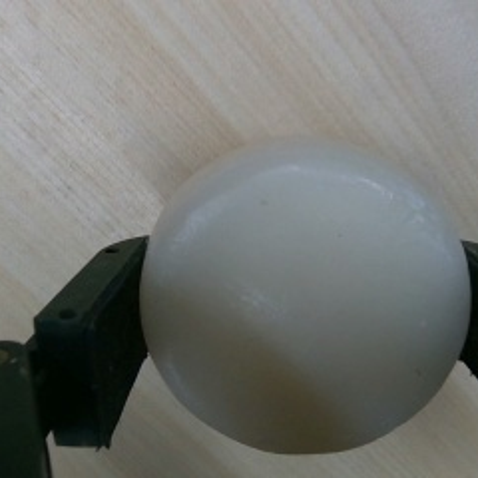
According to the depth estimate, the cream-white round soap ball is 3 inches from the camera.
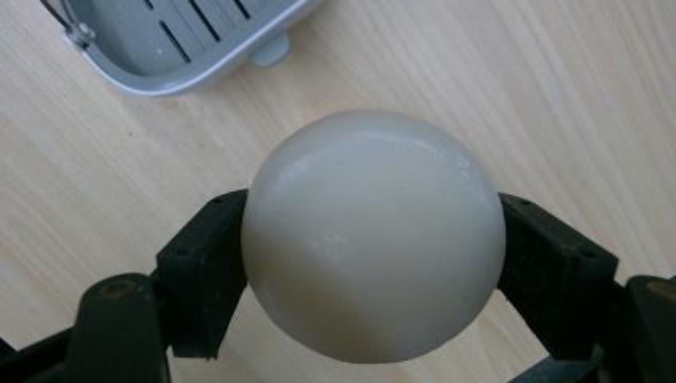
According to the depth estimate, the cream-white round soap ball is 3 inches from the camera.
